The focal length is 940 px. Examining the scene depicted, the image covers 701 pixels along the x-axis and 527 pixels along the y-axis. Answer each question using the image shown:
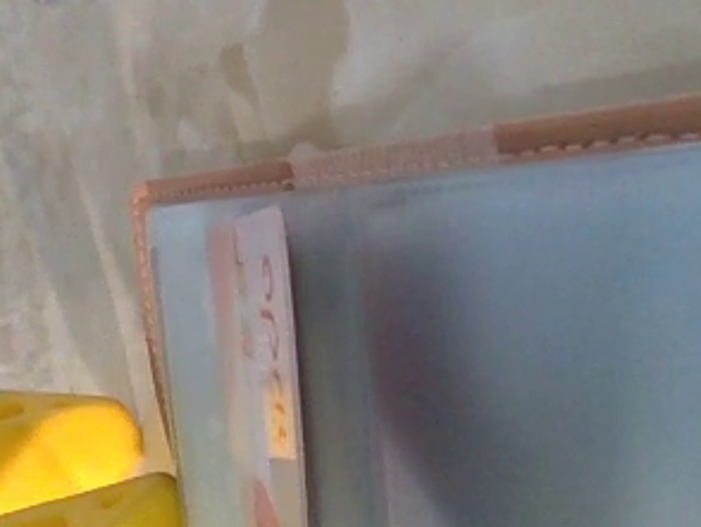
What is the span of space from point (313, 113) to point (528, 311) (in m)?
0.05

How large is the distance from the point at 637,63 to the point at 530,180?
0.01m

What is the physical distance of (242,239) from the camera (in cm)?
13.4

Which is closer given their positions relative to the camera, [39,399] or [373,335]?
[373,335]

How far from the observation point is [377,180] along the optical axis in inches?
4.55

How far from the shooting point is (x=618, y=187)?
80mm

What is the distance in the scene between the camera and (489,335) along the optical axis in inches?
3.73

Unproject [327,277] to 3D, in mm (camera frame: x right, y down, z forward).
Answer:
(-3, 2, 121)

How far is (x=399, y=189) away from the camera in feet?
0.36

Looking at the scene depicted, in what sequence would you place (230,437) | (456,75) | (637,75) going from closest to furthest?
(637,75) → (456,75) → (230,437)

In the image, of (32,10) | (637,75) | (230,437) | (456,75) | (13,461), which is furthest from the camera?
(32,10)

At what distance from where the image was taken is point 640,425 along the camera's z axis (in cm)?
7.9

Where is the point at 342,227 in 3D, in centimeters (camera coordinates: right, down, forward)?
(-0.1, -0.4, 11.8)

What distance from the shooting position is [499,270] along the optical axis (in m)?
0.09

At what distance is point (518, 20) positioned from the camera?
9.5 centimetres

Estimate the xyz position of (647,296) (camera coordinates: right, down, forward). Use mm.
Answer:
(24, 3, 78)

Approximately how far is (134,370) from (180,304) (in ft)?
0.18

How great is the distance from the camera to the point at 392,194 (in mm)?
109

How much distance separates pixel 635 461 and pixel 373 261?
43 mm

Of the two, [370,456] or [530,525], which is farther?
[370,456]

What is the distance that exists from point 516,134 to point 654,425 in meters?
0.03

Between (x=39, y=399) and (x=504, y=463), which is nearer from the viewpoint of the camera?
(x=504, y=463)
